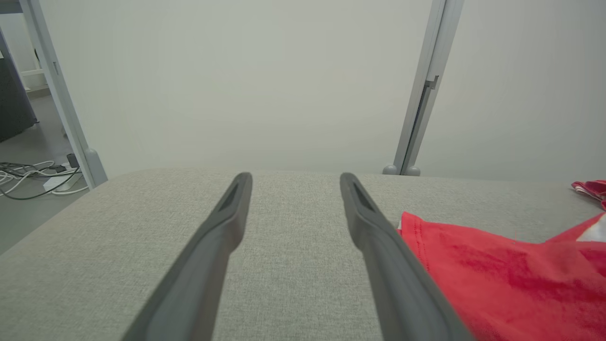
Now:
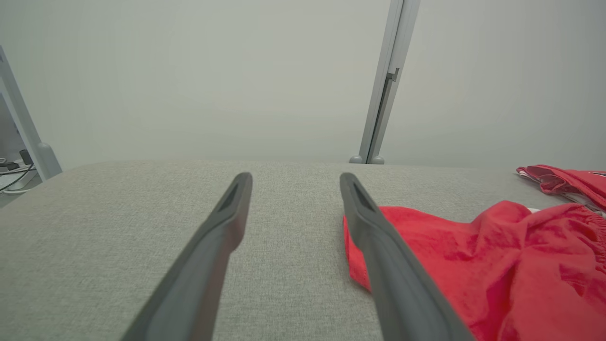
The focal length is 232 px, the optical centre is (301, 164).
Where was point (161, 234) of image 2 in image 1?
hidden
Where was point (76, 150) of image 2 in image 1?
[120, 155]
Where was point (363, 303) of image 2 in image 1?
hidden
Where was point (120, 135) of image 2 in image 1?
[161, 142]
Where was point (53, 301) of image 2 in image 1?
[115, 309]
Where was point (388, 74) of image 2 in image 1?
[426, 81]
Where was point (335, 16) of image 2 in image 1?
[373, 25]
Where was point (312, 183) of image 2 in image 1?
hidden
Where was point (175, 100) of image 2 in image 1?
[213, 109]
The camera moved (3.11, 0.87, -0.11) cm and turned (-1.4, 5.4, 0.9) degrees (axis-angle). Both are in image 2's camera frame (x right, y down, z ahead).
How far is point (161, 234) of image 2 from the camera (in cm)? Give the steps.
In image 1: hidden, so can't triangulate
Estimated depth ≈ 24.5 cm
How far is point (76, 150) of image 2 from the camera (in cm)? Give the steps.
In image 1: (120, 155)
Lens distortion: too large to triangulate
Estimated depth ≈ 69.6 cm
